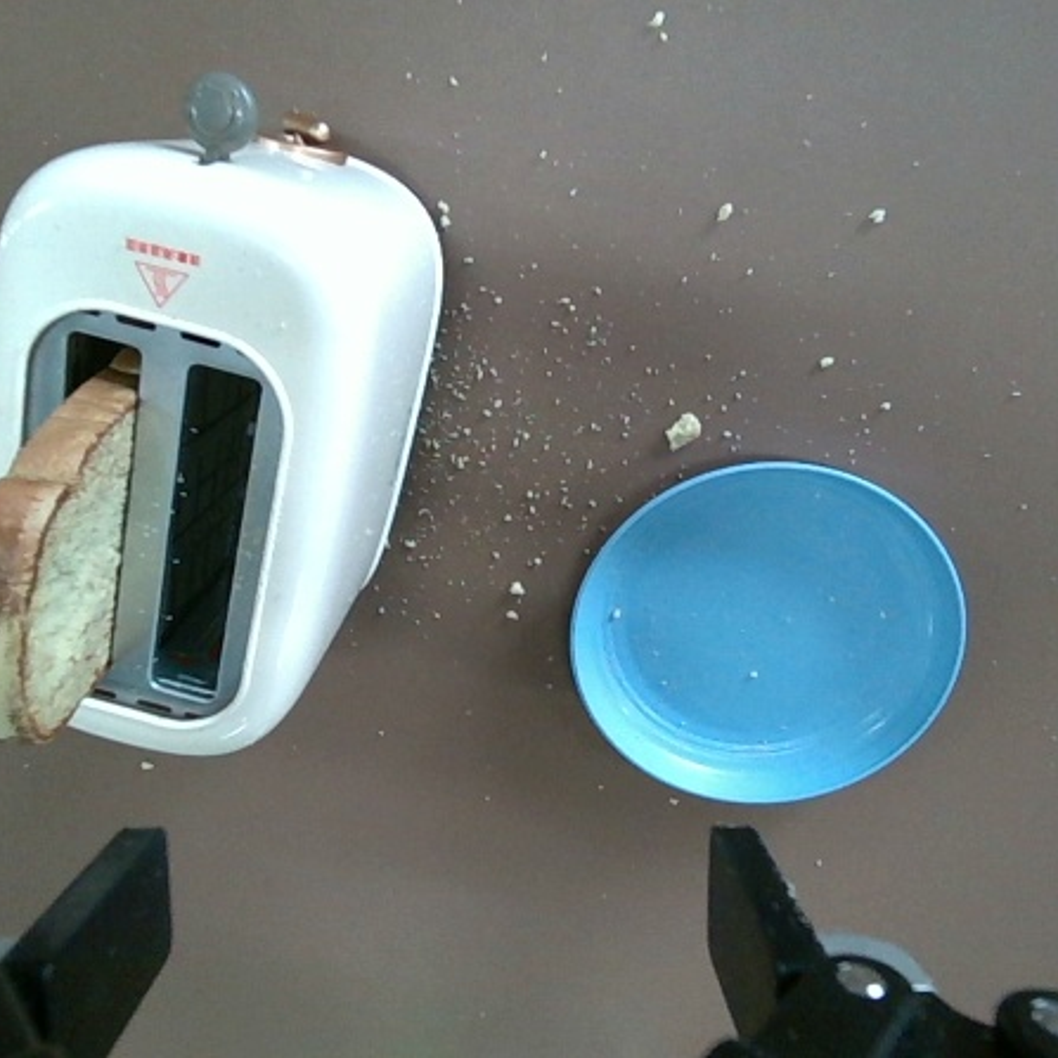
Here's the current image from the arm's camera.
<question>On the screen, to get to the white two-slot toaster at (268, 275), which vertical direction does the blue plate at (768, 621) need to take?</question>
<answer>up</answer>
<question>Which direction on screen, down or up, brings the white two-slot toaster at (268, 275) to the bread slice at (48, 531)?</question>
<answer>down</answer>
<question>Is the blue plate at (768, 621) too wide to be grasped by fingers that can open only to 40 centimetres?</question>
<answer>No</answer>
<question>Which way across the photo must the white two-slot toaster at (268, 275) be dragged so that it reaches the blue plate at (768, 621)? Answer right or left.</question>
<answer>right</answer>
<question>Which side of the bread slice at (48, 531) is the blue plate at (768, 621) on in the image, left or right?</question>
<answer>right</answer>
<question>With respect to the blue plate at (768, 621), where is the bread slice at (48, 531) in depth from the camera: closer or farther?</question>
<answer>closer</answer>
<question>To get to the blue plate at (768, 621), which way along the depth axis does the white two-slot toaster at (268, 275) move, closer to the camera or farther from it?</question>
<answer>farther</answer>
